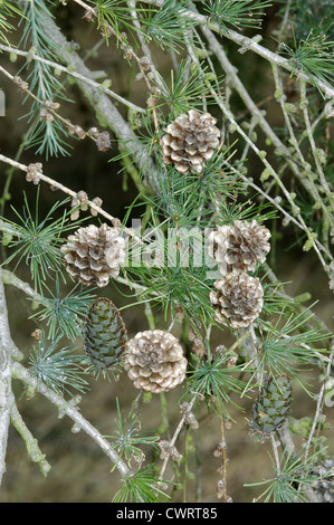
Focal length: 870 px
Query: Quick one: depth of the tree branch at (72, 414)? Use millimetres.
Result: It's roughly 395 millimetres from the lens.
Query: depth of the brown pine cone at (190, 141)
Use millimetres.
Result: It's roughly 377 millimetres from the lens.
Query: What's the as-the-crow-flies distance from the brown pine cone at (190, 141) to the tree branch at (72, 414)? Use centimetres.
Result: Around 13.4 centimetres, point to point.
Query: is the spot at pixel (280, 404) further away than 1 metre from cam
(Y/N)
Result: N
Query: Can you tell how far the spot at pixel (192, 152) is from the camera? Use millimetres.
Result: Somewhere near 379 millimetres.
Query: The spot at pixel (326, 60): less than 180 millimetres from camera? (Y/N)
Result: N
